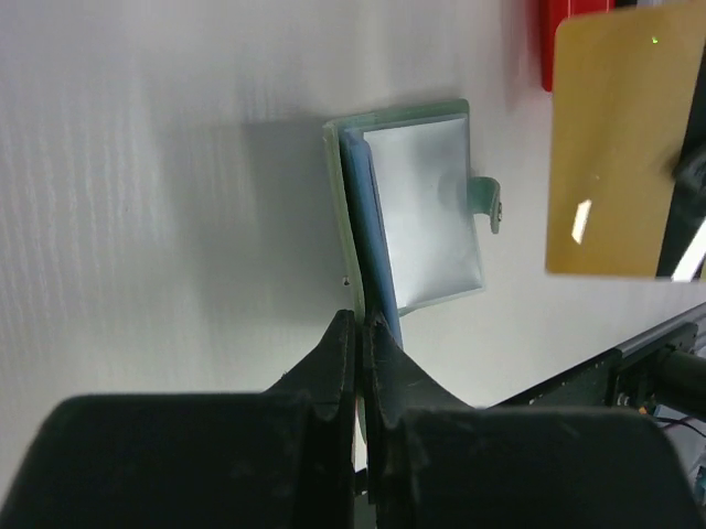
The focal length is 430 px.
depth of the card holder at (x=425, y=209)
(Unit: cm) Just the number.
21.6
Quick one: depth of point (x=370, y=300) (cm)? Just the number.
13.1
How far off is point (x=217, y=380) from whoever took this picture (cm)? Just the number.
18.3
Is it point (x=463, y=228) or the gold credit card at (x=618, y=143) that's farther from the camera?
point (x=463, y=228)
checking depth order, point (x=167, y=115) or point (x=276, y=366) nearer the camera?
point (x=167, y=115)
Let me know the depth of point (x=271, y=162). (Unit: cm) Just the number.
17.3
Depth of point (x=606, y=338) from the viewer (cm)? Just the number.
39.9
